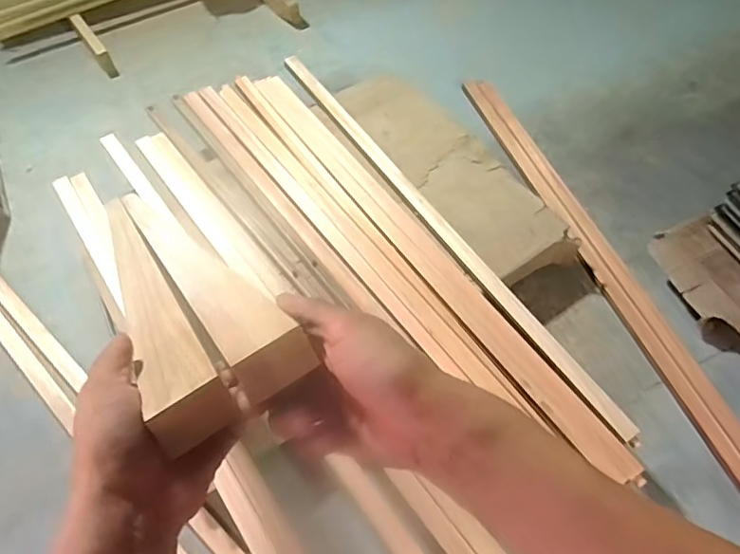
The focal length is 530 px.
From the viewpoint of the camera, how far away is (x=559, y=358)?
4.172 ft

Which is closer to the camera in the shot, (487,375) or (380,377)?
(380,377)

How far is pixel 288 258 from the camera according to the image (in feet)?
4.74

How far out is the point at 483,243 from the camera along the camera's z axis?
151.3 cm

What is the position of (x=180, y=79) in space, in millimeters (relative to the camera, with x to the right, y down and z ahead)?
(-737, -770, 2059)

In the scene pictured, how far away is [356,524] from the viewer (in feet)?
3.85

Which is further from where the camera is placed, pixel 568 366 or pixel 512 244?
pixel 512 244

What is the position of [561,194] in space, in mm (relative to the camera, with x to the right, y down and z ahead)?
(614, -263, 1699)

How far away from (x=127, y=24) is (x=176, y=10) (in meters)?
0.21

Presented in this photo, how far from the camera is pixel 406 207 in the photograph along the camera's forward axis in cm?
153.1

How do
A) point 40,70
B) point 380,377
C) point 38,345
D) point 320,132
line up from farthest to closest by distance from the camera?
point 40,70
point 320,132
point 38,345
point 380,377

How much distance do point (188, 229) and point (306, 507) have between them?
83.3 centimetres

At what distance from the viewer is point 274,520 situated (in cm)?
111.5

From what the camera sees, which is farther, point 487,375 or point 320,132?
point 320,132

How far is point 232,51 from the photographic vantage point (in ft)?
7.10

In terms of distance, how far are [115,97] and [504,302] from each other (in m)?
1.66

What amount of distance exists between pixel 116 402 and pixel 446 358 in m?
1.04

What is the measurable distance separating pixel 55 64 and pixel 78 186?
87.6 cm

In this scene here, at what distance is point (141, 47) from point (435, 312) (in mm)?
1720

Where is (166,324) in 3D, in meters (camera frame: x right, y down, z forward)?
(-0.159, 0.037, 0.412)

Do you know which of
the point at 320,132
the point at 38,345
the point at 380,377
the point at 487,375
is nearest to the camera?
the point at 380,377

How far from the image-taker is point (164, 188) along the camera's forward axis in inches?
62.66

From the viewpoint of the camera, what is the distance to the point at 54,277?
1590 mm
